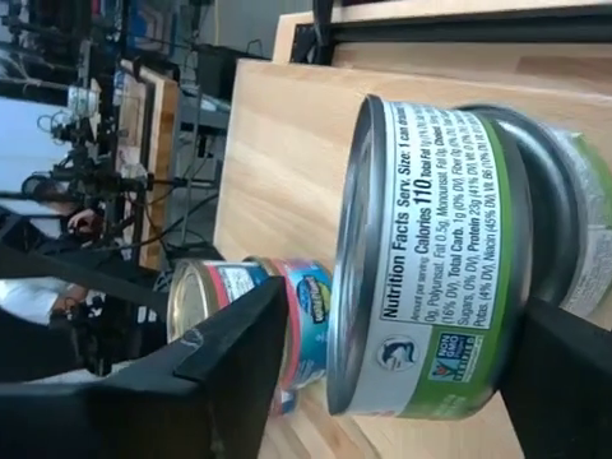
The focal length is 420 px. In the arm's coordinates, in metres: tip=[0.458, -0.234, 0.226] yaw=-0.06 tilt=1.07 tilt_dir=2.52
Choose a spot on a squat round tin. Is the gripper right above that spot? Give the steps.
Squat round tin: pixel (431, 274)
Where the gripper would land: (552, 294)
Error right in the image ~ 0.028 m, ignoring height (the point only appears left of the landing spot because of the viewpoint)
Error up in the image ~ 0.006 m
Image right, in the arm's axes = (cos(yaw), sin(yaw)) = (cos(-0.06), sin(-0.06)) = (0.998, -0.060)
Image up, in the arm's axes = (-sin(yaw), cos(yaw)) = (0.060, 0.998)
Move = error right * image right + error up * image up = 0.028 * (0.998, -0.060) + 0.006 * (0.060, 0.998) = (0.028, 0.004) m
New position = tip + move = (0.458, -0.234) + (0.028, 0.004) = (0.486, -0.230) m
Length of the move = sqrt(0.028**2 + 0.004**2) = 0.028 m
Lined up (within 0.02 m)? 0.028 >= 0.02, so no
